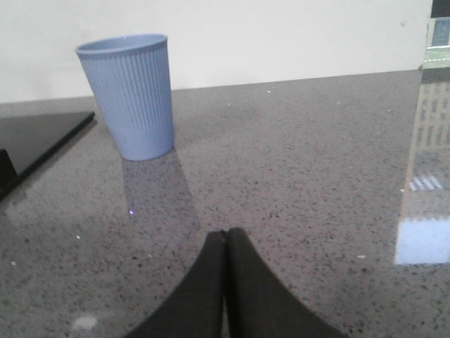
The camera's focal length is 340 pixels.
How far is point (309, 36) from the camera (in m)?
0.510
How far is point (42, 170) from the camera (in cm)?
34.4
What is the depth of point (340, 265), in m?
0.195
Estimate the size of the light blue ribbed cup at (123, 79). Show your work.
Actual size ≈ 12.5 cm
Edge pixels: (120, 36), (131, 161)
Apparent size = √((131 - 120)² + (161 - 36)²) = 125 px
